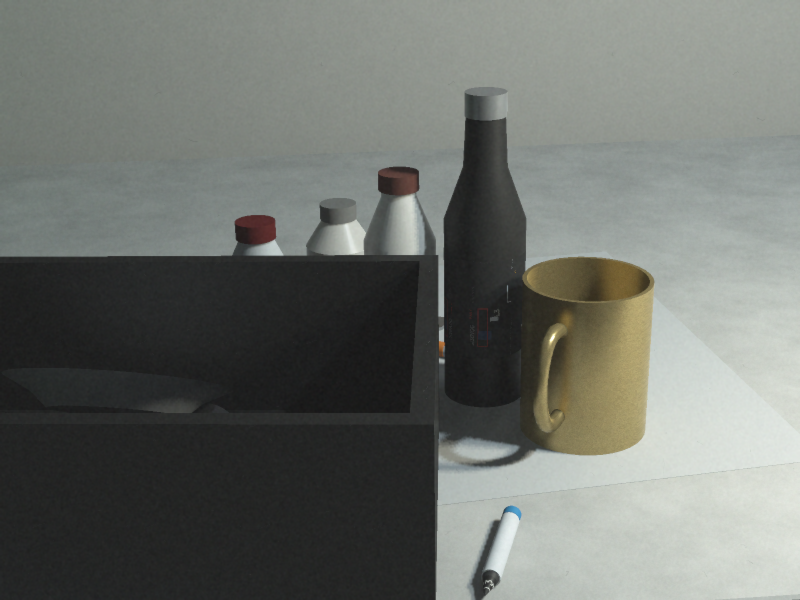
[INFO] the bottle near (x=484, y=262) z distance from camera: 88 cm
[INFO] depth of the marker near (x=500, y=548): 73 cm
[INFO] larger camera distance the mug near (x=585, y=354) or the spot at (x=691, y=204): The spot at (x=691, y=204)
